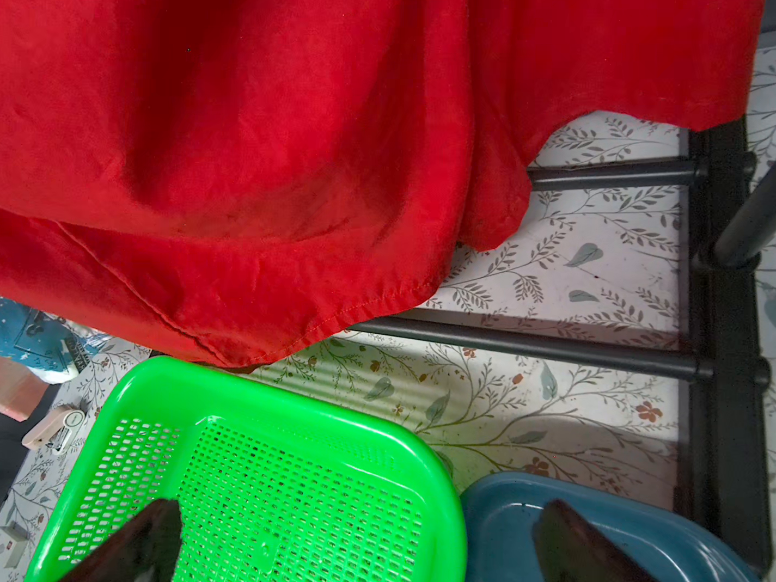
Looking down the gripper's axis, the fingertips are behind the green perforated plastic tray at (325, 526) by 16 centimeters.
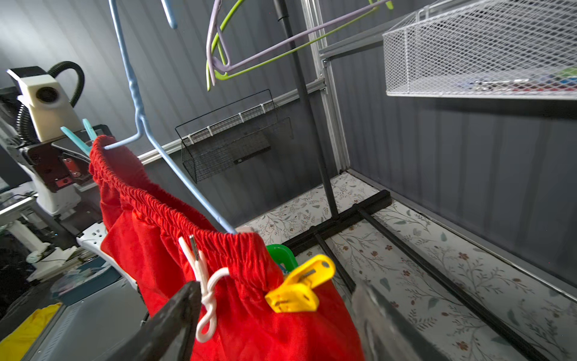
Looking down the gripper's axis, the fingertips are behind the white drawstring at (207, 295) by 4 centimeters.
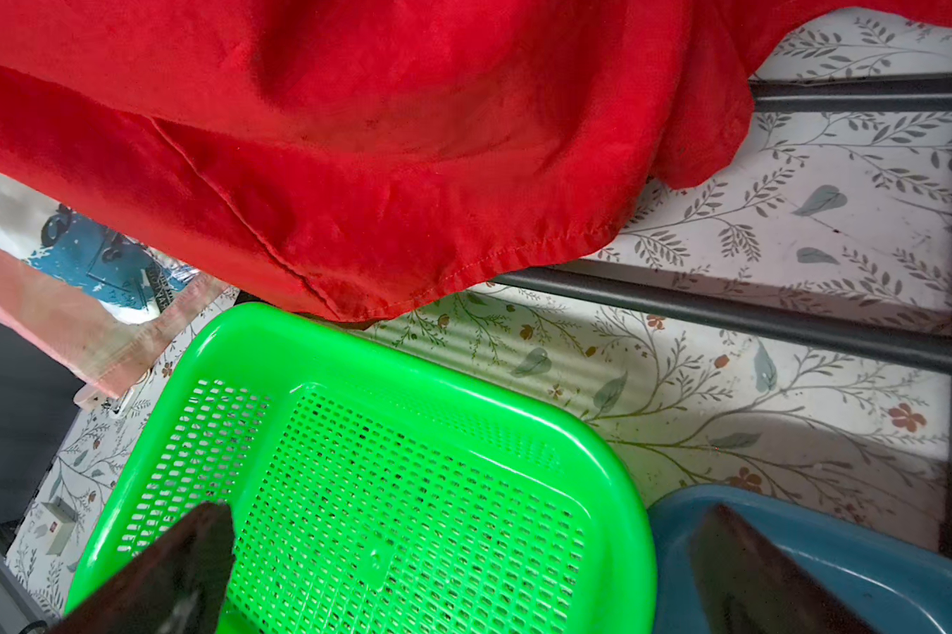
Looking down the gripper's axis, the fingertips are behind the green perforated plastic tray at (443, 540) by 16 centimeters.
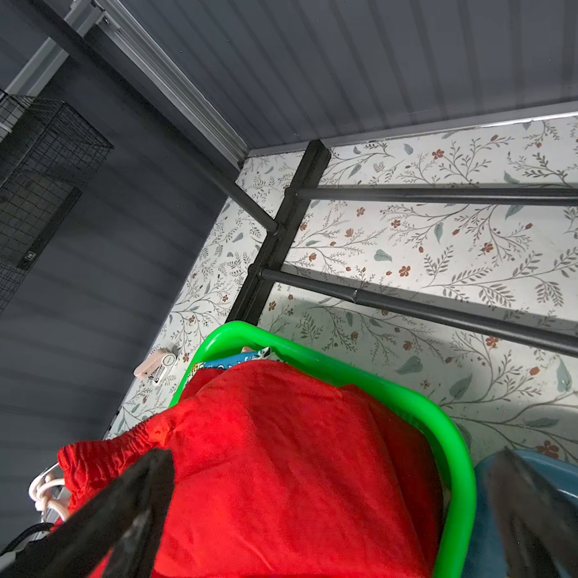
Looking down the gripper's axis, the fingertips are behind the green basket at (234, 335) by 30 centimeters.
